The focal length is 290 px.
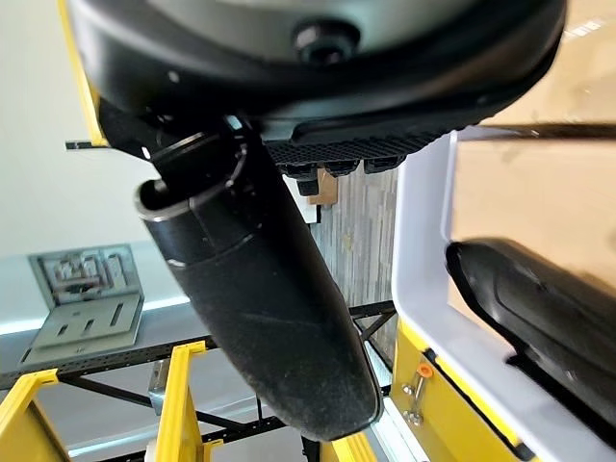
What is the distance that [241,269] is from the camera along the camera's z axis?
64 millimetres

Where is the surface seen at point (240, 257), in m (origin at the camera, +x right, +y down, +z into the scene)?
(-0.015, 0.004, 0.063)

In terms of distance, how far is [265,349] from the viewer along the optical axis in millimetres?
72

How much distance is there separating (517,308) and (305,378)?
15.22 inches

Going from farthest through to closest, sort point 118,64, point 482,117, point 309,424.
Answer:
point 309,424
point 482,117
point 118,64

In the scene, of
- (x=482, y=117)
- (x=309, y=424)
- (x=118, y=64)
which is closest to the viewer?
(x=118, y=64)

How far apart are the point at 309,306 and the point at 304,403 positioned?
0.036 meters

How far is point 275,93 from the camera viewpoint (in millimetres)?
53

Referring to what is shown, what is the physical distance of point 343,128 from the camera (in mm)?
66

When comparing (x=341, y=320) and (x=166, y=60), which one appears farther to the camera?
(x=341, y=320)

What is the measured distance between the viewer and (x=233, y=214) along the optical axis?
0.061m

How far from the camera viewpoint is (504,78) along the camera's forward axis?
5.5 cm

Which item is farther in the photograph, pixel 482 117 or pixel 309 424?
pixel 309 424

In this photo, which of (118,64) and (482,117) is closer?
(118,64)

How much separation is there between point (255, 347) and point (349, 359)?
0.084 ft

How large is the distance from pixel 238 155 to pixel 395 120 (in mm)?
34

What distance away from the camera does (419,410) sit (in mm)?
966

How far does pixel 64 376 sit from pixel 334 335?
3.827ft

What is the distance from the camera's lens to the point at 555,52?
6.4cm

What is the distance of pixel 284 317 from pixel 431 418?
1124 mm

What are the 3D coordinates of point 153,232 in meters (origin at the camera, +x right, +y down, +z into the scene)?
(-0.031, -0.001, 0.058)

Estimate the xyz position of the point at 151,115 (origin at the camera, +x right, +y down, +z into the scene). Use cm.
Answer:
(-3.0, -2.4, 5.5)

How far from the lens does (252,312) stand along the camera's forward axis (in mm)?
67
